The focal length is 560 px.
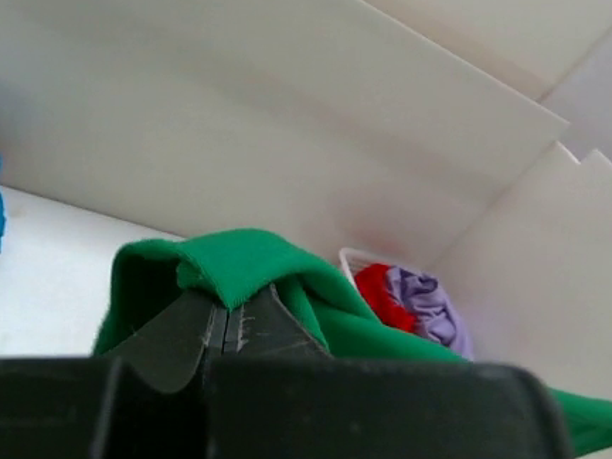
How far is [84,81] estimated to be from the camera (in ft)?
2.620

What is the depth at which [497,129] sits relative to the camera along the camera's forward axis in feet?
3.413

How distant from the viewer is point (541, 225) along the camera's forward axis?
3.530ft

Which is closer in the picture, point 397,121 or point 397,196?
point 397,121

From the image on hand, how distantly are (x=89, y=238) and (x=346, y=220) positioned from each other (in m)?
0.496

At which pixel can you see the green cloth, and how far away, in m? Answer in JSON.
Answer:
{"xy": [241, 261], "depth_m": 0.128}

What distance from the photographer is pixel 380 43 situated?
85.9 centimetres

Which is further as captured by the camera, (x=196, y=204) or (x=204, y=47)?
(x=196, y=204)

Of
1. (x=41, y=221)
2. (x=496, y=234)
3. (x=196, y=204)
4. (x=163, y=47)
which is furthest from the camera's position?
(x=496, y=234)

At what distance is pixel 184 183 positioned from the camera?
979mm

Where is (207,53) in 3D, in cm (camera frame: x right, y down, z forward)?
(-14.7, -26.3, 80.9)

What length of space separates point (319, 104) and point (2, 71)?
48.9cm

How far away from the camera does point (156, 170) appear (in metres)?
0.947

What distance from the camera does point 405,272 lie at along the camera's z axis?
3.829 ft

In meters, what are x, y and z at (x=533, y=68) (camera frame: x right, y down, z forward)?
(0.400, -0.285, 1.002)

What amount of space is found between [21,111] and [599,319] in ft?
3.196

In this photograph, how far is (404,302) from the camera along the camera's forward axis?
113.7 cm

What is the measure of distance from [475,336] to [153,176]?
2.283 ft
